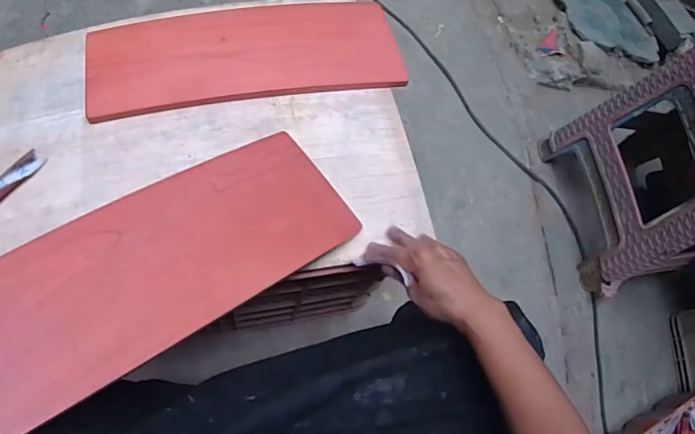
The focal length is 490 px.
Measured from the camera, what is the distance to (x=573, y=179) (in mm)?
1065

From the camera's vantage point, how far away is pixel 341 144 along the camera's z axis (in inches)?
23.71

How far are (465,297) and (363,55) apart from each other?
340 millimetres

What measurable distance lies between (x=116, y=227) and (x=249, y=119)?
0.760 ft

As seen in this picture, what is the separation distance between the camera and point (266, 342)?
80.8cm

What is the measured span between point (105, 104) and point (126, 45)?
0.317 feet

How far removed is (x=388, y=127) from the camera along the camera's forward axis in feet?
2.045

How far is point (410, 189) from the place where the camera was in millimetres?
597

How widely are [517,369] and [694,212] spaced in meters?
0.582

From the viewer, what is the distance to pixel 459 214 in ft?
3.187

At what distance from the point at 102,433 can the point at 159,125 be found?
363 millimetres

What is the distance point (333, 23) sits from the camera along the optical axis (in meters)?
0.634

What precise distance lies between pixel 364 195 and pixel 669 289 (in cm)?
102.5

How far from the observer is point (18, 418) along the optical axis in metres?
0.291

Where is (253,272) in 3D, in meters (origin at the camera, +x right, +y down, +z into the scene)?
(-0.089, 0.053, 0.459)

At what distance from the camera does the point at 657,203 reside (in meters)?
1.086

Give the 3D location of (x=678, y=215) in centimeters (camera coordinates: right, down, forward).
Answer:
(60.2, -2.7, 73.9)

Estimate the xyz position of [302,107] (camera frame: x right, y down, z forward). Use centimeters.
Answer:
(-5.3, -13.8, 61.1)
